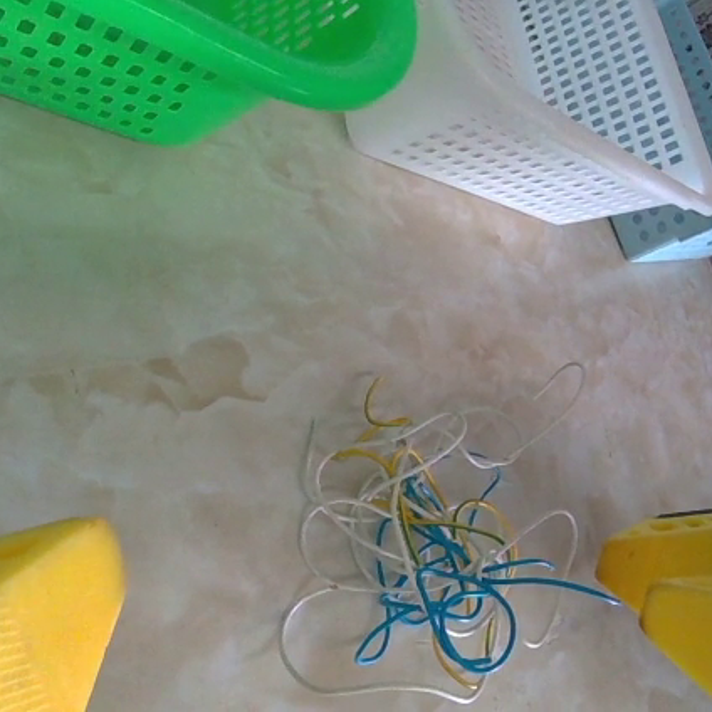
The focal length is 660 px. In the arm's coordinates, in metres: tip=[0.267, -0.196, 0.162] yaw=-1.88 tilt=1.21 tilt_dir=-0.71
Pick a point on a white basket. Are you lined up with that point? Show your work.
White basket: pixel (593, 145)
Where the gripper would land if lowered vertically: (63, 643)
Offset right in the image ~ 0.126 m
Offset up in the image ~ 0.209 m
Image right, in the arm's axes = (cos(yaw), sin(yaw)) = (cos(-1.88), sin(-1.88)) = (-0.304, -0.953)
Image up, in the arm's axes = (-sin(yaw), cos(yaw)) = (0.953, -0.304)
Move = offset right * image right + offset up * image up = 0.126 * (-0.304, -0.953) + 0.209 * (0.953, -0.304) = (0.161, -0.184) m
Target = tip + move = (0.267, -0.196) + (0.161, -0.184) = (0.428, -0.380) m
Distance to move = sqrt(0.161**2 + (-0.184)**2) = 0.244 m
Lined up (within 0.02 m)? 0.244 >= 0.02, so no
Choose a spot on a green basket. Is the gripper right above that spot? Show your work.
Green basket: pixel (141, 22)
Where the gripper would land if lowered vertically: (63, 643)
Offset right in the image ~ -0.056 m (measured parallel to the ground, though from here the point appears right of the landing spot)
Offset up in the image ~ 0.122 m
Image right, in the arm's axes = (cos(yaw), sin(yaw)) = (cos(-1.88), sin(-1.88)) = (-0.304, -0.953)
Image up, in the arm's axes = (-sin(yaw), cos(yaw)) = (0.953, -0.304)
Move = offset right * image right + offset up * image up = -0.056 * (-0.304, -0.953) + 0.122 * (0.953, -0.304) = (0.133, 0.016) m
Target = tip + move = (0.267, -0.196) + (0.133, 0.016) = (0.400, -0.180) m
Distance to move = sqrt(0.133**2 + 0.016**2) = 0.134 m
Lined up (within 0.02 m)? 0.134 >= 0.02, so no
